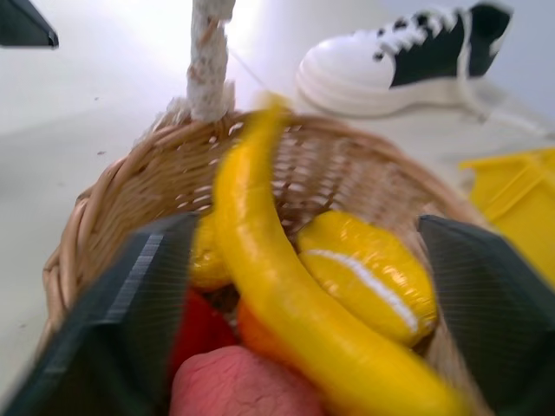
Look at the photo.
(1) How far is the spot at 240,331 from where the picture was taken?
Solution: The camera is 17.9 cm from the spot at 240,331.
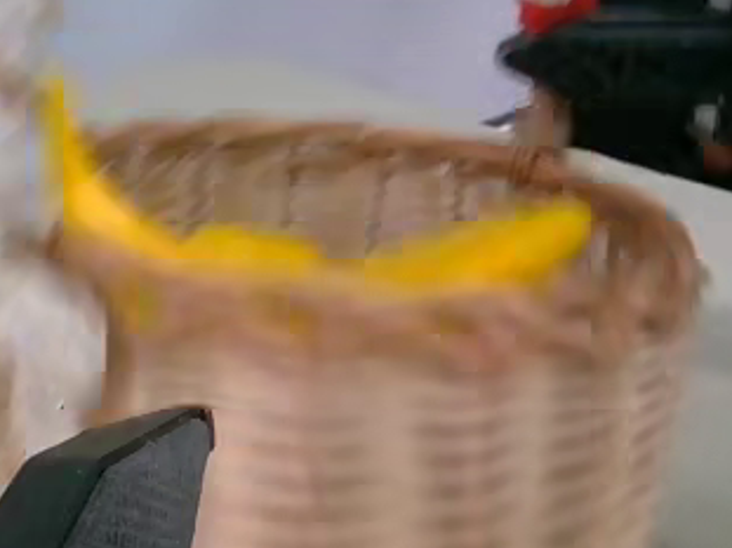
(2) How far is the spot at 175,316 from where the picture was taken?
Solution: The camera is 17.0 cm from the spot at 175,316.
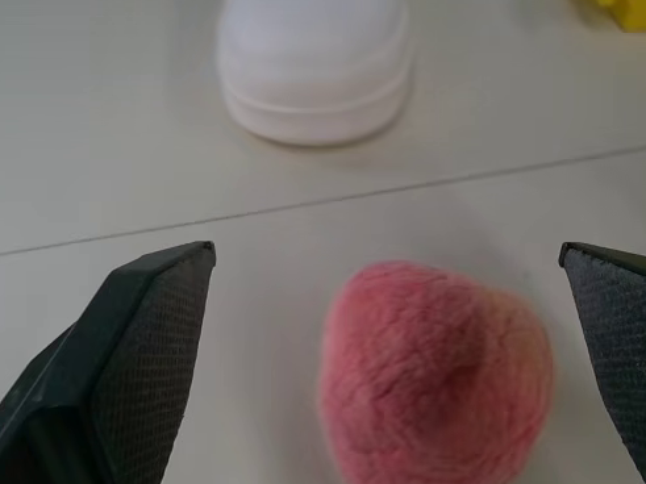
(3) How far is the spot at 638,263 from where the picture was taken?
Solution: The camera is 7.9 cm from the spot at 638,263.
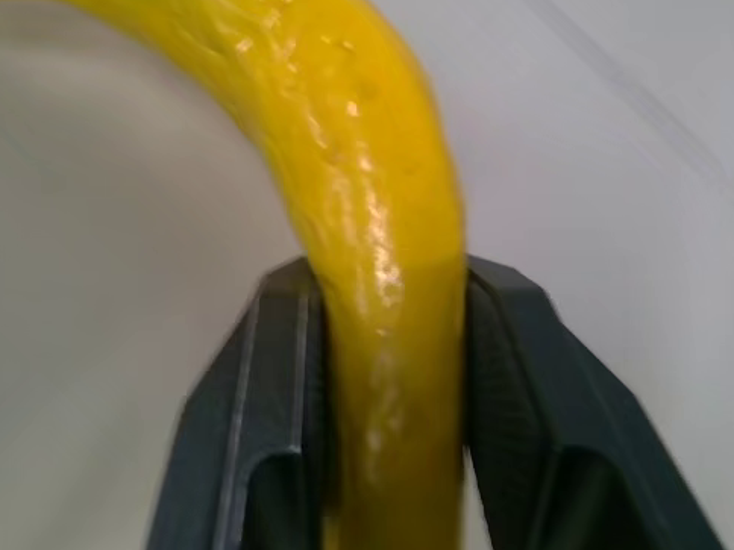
(4) How far is the spot at 384,488 from where the picture was taken?
Solution: The camera is 7.4 cm from the spot at 384,488.
